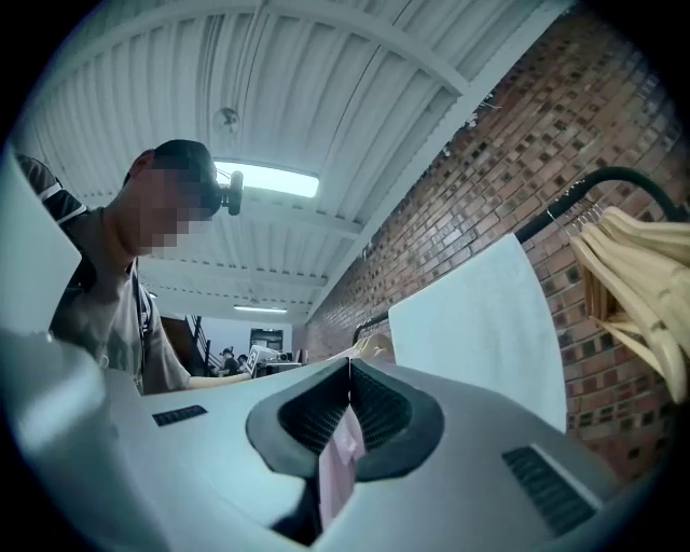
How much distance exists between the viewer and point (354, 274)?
1862 millimetres

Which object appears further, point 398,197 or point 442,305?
point 398,197

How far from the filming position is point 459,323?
0.304m

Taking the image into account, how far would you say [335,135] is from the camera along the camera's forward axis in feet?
3.520

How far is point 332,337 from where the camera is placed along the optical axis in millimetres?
2300

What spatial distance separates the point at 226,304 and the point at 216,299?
30.9cm

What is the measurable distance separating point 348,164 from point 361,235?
2.460ft

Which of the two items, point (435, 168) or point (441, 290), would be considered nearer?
point (441, 290)

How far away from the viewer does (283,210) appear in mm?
1609

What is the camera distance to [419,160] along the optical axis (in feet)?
3.274

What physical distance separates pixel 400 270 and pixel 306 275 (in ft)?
7.327

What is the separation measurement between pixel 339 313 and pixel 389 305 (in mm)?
1097

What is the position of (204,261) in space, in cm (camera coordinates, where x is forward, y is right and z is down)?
(227.3, -248.2, -28.3)

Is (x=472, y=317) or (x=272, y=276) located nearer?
(x=472, y=317)

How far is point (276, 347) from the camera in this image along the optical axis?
490.8 centimetres

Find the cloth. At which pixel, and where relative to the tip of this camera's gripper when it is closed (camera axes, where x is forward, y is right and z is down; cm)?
(486,322), offset (14.3, 27.1, 3.3)

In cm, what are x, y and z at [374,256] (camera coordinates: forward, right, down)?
(148.7, 24.5, -20.1)

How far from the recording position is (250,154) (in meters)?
1.092
